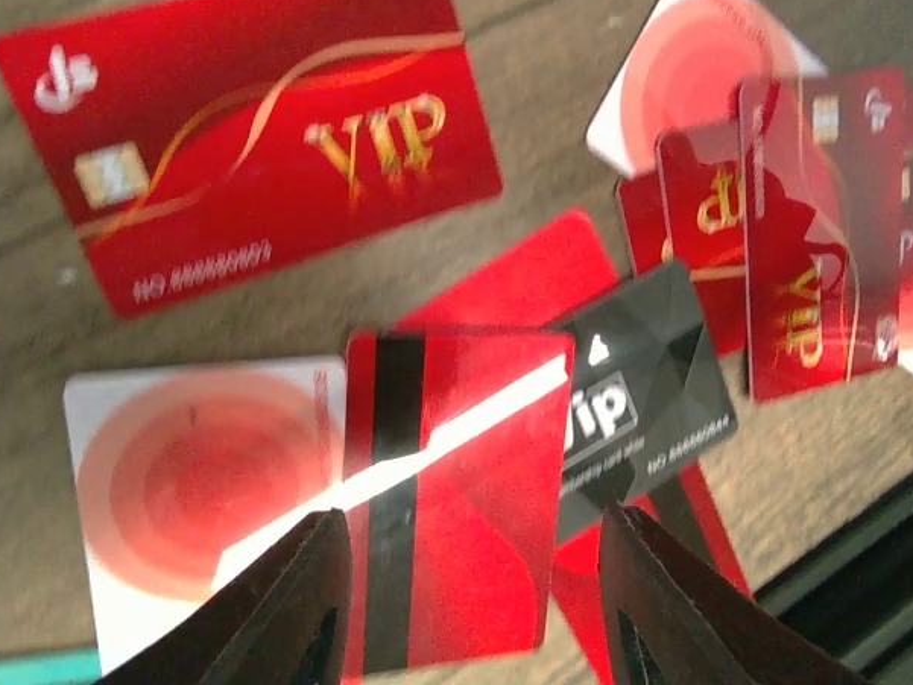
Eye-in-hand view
Query: If a curtain were drawn across the photo starting from the right edge, would the red card near column 231, row 134 be hidden before the centre is?
Result: No.
Query: To shift a zoomed-in viewing window from the dark card near column 650, row 400 over to the red card near column 231, row 134, would the window move left or right?
Result: Left.
Query: To slide the dark card near column 650, row 400 to the nearest side edge of the photo, which way should it move, left or right?
Result: Right.
